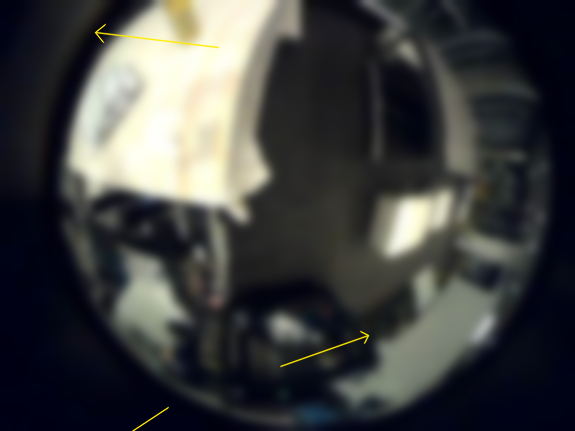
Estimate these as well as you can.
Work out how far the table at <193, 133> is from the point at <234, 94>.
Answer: ~0.10 m
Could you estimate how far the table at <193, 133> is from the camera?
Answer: Around 0.17 m.
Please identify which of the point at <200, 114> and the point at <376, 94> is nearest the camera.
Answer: The point at <200, 114> is the nearer one.
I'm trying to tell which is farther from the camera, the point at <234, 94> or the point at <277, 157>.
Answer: The point at <277, 157> is the farther one.
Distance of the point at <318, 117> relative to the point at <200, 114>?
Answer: I get 0.87 m.
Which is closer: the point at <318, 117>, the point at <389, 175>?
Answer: Going with the point at <318, 117>.
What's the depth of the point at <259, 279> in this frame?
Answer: The point at <259, 279> sits about 0.82 m away.
